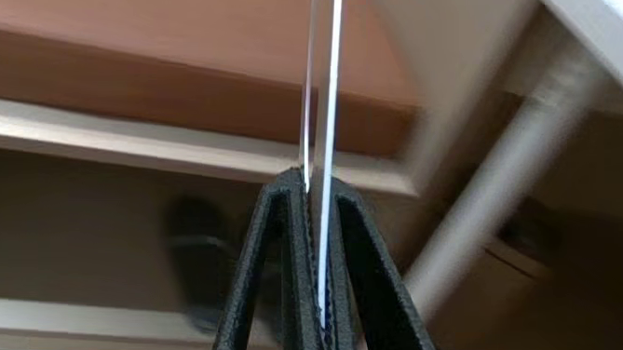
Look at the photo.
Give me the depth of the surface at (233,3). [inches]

31

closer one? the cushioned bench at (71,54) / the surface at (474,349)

cushioned bench at (71,54)

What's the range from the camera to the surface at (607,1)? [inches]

20

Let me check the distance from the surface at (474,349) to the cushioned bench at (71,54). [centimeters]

95

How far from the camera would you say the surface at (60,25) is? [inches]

24

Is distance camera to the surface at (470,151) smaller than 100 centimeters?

yes

